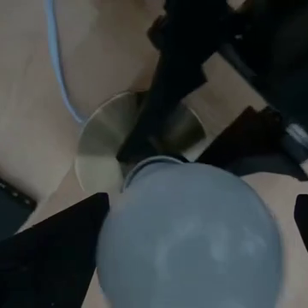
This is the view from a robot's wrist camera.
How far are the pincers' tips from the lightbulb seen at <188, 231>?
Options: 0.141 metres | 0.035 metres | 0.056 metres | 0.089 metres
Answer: 0.035 metres
